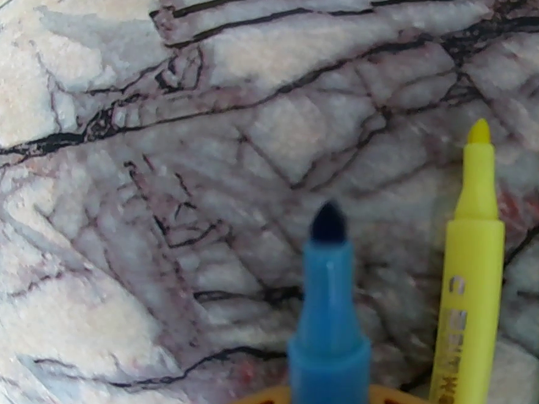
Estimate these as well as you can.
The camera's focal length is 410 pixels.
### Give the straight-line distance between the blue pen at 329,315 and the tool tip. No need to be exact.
It measures 4 cm.

